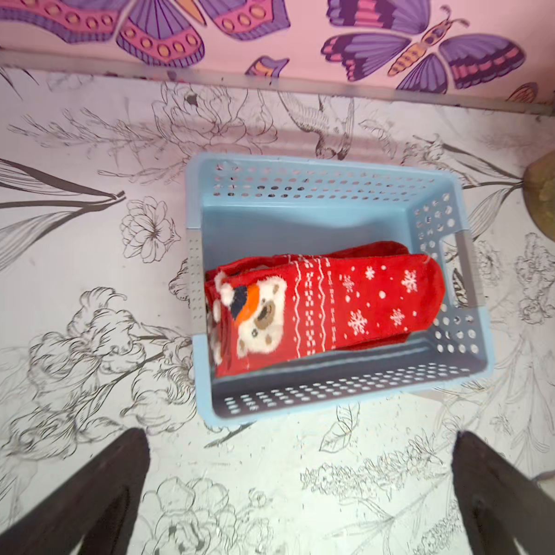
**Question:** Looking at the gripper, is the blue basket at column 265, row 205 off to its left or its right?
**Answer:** left

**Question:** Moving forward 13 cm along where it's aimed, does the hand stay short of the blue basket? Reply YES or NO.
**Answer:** YES

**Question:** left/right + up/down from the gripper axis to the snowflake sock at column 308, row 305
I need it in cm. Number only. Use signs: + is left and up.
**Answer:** -0.6, -6.3

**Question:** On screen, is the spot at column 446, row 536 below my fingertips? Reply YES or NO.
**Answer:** YES

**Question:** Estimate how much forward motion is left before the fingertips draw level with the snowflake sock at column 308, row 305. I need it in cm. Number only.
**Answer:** 17.4

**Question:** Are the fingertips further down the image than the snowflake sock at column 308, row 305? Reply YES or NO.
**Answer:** YES

